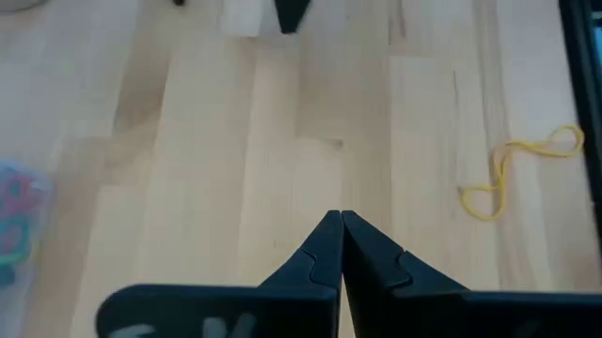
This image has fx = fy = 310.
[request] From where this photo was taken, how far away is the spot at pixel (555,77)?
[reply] about 31.3 cm
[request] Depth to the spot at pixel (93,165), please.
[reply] about 29.9 cm
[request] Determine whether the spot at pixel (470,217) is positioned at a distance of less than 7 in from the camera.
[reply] no
